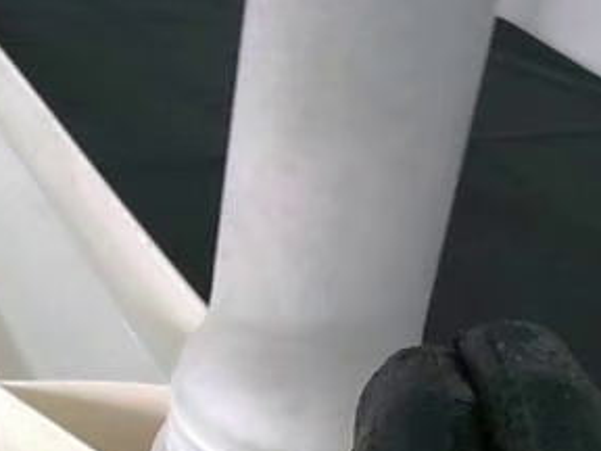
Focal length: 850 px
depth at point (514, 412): 71 mm.
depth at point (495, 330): 87 mm.
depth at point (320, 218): 134 mm.
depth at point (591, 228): 405 mm.
